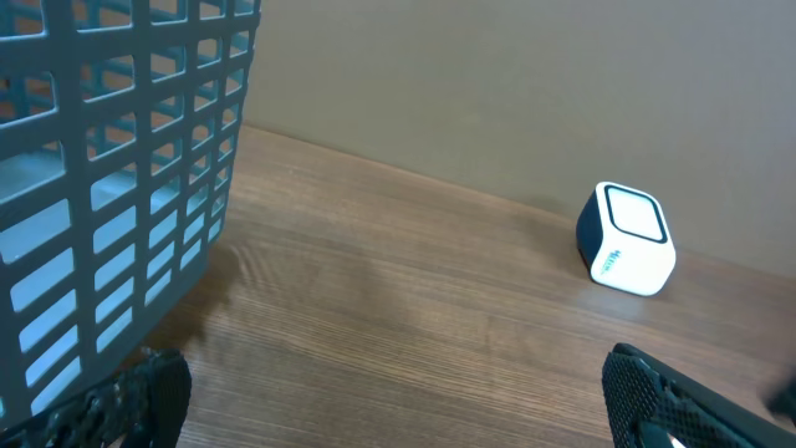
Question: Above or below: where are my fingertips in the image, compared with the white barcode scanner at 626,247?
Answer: In the image, the fingertips are below the white barcode scanner at 626,247.

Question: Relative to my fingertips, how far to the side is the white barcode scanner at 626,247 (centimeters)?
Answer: Estimate: 25.6 cm to the right.

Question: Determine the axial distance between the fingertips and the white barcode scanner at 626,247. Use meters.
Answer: 0.328 m in the pointing direction.

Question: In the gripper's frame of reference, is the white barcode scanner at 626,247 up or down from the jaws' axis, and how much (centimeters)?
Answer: It's 15.1 cm down.

